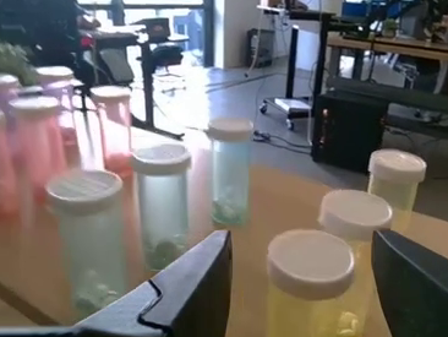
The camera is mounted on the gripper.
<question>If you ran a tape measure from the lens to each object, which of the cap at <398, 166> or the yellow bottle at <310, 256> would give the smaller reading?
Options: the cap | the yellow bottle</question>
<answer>the yellow bottle</answer>
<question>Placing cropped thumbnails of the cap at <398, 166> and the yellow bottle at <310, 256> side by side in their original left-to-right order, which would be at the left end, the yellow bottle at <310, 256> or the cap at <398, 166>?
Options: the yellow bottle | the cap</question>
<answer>the yellow bottle</answer>
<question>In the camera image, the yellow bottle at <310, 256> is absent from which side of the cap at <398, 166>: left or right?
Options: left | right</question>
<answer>right</answer>
